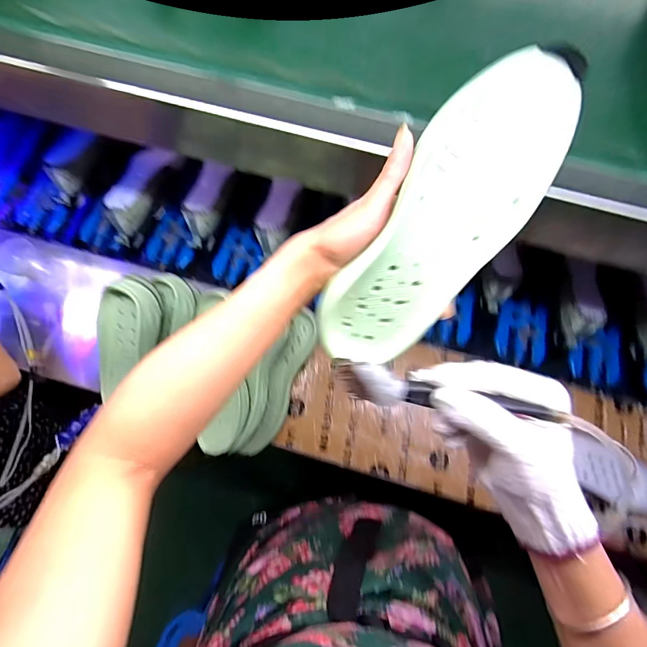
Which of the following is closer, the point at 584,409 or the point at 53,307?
the point at 584,409

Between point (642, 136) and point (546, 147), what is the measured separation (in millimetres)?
184

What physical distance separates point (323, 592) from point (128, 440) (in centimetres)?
24.5

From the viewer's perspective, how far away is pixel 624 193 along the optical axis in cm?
32.5

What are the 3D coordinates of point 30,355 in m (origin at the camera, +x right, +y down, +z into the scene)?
(-0.486, 0.053, 0.639)

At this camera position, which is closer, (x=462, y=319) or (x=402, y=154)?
(x=402, y=154)

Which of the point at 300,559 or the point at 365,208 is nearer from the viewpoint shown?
the point at 365,208

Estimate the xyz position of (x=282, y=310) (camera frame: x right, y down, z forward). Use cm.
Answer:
(-3.3, -1.0, 31.3)

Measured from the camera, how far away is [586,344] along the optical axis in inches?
26.03

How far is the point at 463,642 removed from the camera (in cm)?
35.8

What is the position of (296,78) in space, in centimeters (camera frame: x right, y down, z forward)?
(-2.5, -22.8, 35.8)

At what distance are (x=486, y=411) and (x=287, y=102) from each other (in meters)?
0.317

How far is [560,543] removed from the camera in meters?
0.265

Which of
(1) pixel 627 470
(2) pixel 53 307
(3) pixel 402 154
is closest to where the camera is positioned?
(3) pixel 402 154

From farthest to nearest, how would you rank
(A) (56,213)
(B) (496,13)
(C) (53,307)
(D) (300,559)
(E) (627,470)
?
(A) (56,213) > (C) (53,307) > (E) (627,470) > (D) (300,559) > (B) (496,13)

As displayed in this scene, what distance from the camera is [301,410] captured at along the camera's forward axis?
0.640 metres

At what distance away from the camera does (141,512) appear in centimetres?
26.3

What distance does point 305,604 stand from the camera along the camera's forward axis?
1.179ft

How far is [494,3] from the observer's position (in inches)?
14.79

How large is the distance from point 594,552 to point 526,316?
505 millimetres

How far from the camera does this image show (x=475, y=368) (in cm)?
28.6

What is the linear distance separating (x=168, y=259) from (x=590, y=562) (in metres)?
0.732
